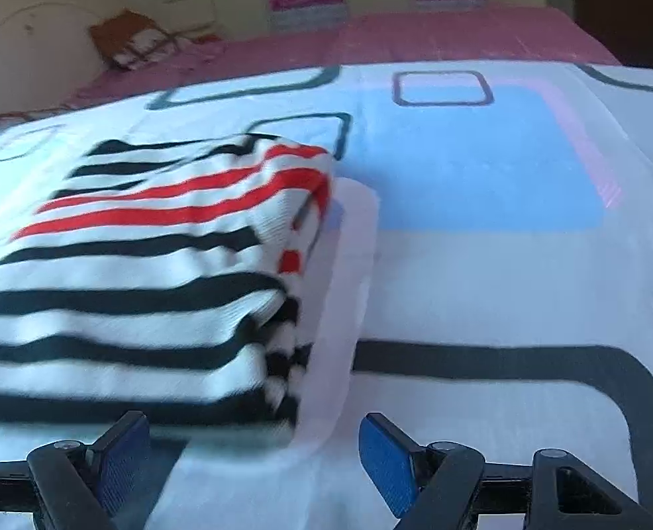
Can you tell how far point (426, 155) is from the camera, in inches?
15.4 in
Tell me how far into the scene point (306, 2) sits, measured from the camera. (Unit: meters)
2.283 m
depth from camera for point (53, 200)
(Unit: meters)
0.337 m
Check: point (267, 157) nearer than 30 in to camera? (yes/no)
Yes
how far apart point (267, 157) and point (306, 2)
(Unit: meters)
2.340 m
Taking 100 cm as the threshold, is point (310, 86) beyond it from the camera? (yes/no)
No
